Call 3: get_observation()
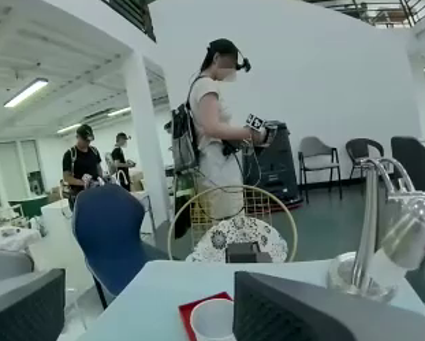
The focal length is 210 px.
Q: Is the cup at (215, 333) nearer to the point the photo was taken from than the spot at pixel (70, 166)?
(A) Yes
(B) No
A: (A)
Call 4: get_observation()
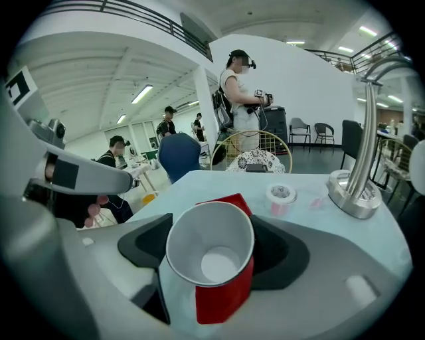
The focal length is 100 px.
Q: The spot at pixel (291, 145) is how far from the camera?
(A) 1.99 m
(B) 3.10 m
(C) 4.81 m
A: (A)
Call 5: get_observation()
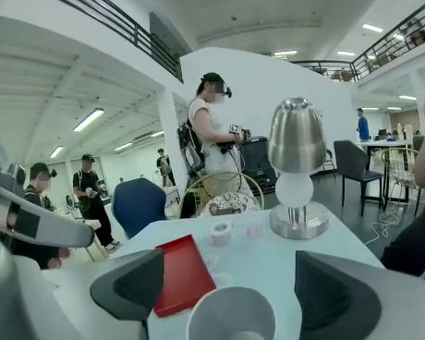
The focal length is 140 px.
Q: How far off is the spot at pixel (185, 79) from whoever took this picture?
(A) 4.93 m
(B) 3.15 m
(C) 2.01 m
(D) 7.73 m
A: (B)
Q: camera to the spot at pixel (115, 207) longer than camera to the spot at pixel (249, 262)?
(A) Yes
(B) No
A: (A)
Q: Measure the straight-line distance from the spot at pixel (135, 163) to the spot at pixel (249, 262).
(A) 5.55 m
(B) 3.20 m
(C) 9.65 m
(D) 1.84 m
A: (A)
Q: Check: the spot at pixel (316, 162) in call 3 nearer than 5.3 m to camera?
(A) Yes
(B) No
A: (A)
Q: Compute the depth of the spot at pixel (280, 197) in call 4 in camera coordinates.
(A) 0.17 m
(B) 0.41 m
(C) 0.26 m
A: (A)
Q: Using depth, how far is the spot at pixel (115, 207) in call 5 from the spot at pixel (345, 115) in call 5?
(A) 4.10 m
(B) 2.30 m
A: (A)
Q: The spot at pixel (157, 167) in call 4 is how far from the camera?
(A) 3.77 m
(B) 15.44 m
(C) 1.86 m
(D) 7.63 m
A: (A)
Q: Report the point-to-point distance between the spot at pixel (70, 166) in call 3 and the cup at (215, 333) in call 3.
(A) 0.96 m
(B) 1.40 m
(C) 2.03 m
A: (C)
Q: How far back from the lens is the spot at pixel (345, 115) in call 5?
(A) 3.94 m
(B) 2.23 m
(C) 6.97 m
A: (B)
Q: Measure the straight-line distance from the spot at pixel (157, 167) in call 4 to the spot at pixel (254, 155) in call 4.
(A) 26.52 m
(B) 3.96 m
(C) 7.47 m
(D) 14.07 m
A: (B)
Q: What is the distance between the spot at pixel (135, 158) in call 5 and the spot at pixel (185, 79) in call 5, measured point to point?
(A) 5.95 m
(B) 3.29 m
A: (B)
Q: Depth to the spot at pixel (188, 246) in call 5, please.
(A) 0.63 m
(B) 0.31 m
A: (B)
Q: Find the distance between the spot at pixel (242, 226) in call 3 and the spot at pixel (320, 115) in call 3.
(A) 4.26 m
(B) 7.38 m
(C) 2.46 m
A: (C)
